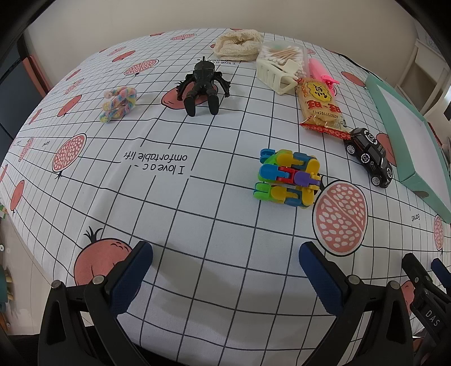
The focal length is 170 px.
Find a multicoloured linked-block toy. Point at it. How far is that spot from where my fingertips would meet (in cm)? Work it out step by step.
Where the fingertips would meet: pixel (224, 238), depth ≈ 13.1 cm
Multicoloured linked-block toy: pixel (284, 167), depth ≈ 10.0 cm
Forward = object depth - fingertip depth = 10.0 - 13.1 = -3.1 cm
Right of the fingertips ≈ 3.6 cm
Down from the fingertips ≈ -5.1 cm
Total distance = √(forward² + right² + down²) = √((-3.1)² + 3.6² + (-5.1)²) = 7.0 cm
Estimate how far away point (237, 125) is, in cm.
15.8
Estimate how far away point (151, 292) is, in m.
0.10
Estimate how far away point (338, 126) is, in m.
0.14
